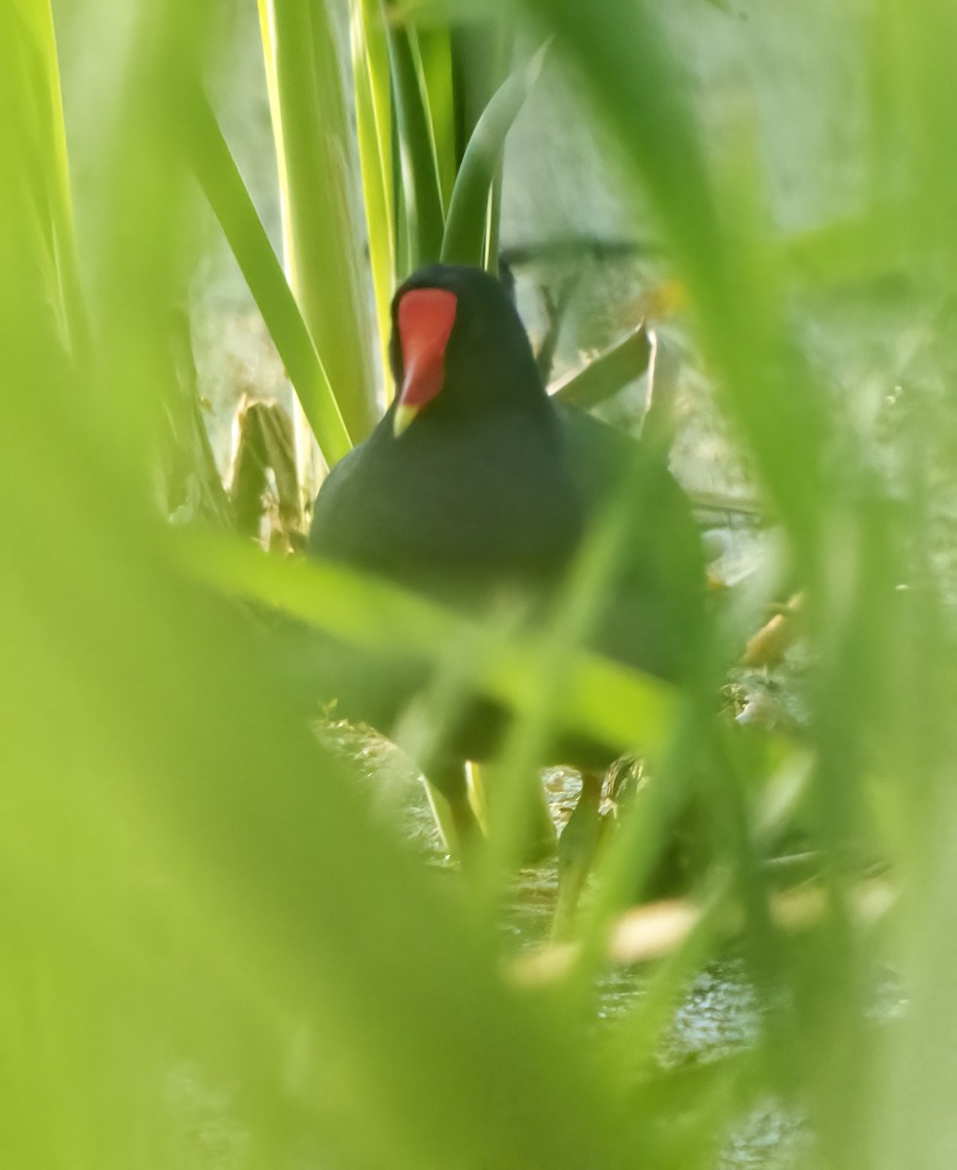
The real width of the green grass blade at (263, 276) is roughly 1 cm.
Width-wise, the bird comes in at 12 cm.
